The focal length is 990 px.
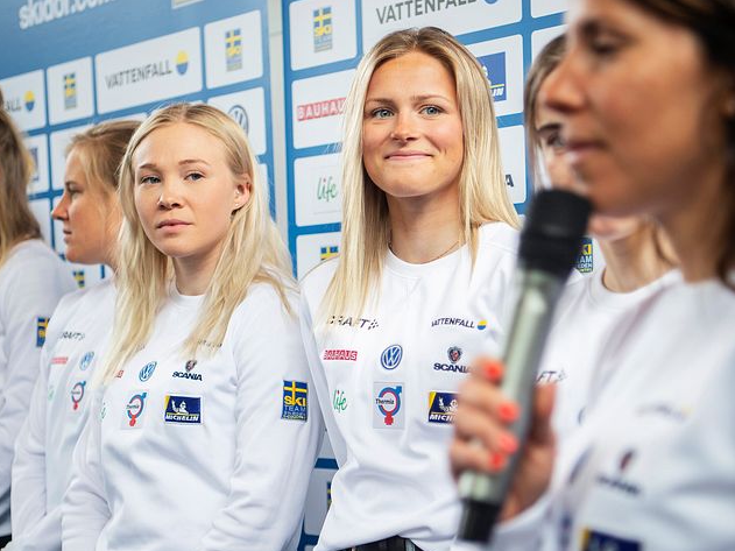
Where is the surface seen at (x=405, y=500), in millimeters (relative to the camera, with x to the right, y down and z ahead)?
(71, 412, 1799)

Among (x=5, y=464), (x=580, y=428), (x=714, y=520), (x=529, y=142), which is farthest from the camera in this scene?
(x=5, y=464)

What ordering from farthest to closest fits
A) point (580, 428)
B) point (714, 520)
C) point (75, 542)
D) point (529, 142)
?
point (75, 542), point (529, 142), point (580, 428), point (714, 520)

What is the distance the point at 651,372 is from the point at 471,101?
4.08 feet

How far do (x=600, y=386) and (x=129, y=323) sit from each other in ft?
5.55

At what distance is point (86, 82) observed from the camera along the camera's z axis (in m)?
3.71

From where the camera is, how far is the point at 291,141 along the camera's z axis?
2.97 meters

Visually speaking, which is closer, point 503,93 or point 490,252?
point 490,252

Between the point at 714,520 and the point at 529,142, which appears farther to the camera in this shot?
the point at 529,142

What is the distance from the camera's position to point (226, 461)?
212 centimetres

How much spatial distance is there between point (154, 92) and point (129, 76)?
0.52 ft

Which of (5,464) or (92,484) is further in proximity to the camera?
(5,464)

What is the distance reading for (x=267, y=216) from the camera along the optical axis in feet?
7.98

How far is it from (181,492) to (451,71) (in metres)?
1.05

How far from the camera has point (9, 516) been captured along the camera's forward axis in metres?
2.98

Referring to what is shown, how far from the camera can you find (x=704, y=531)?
0.72 meters

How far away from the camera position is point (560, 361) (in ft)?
5.17

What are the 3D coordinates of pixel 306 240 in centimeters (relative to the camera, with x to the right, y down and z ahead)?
(-18, -10, 296)

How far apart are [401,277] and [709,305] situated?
1.20 metres

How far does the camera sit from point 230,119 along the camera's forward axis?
96.2 inches

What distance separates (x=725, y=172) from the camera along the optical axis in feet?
2.61

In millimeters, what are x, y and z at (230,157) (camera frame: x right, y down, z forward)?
(-329, -283, 2393)

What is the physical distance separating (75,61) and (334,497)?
2.43 metres
